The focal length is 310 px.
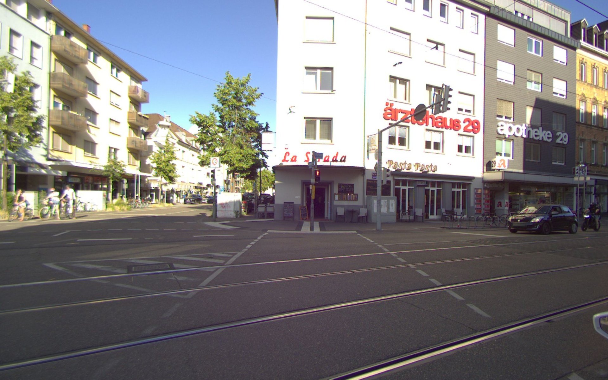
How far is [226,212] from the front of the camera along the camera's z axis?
21.0m

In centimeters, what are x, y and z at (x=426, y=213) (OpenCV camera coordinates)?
(889, 149, 2310)

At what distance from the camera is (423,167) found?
72.7ft

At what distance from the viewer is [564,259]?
311 inches

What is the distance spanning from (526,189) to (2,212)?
127 feet

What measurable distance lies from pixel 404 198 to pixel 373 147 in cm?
473

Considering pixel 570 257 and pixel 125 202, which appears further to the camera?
pixel 125 202

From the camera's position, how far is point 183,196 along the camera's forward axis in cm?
5215

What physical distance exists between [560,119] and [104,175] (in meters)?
47.0

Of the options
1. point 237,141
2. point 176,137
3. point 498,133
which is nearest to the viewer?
point 237,141

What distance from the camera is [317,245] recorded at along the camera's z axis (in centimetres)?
925

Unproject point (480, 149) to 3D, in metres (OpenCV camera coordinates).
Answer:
(13.83, -3.26, 24.79)

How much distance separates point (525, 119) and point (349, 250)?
27.7 m

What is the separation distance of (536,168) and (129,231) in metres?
32.0

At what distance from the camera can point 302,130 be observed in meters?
20.0

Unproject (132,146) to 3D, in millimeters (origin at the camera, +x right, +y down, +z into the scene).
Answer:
(-22173, -5620, 39734)

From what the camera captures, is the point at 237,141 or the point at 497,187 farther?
the point at 497,187

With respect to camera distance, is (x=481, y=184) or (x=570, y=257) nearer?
(x=570, y=257)

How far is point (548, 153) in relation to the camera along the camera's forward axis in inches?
1136

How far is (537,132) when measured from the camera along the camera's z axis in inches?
1092

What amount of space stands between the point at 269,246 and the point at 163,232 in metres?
5.47

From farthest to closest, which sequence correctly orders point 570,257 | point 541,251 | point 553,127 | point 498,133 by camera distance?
point 553,127, point 498,133, point 541,251, point 570,257

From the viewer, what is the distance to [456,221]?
830 inches
